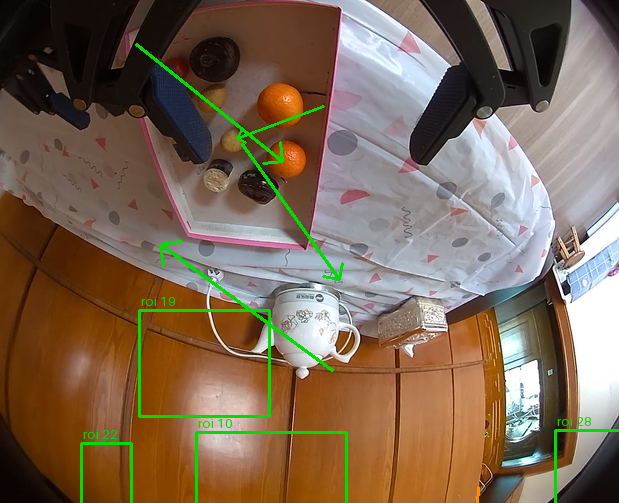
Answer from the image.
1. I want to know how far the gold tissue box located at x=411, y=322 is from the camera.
About 516mm.
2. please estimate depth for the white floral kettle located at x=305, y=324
About 444mm.
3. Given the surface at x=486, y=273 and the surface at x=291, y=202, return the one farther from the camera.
The surface at x=486, y=273.
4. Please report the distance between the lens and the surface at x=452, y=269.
About 433mm.
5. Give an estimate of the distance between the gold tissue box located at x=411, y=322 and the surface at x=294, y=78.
About 554mm.
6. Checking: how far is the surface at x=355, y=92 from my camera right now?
About 187mm.
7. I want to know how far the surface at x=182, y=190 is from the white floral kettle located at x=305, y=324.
About 329mm.
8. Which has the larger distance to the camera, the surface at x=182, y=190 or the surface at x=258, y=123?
The surface at x=182, y=190.
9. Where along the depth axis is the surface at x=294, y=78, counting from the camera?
About 178mm.
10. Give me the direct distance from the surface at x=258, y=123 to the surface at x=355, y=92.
About 99mm.
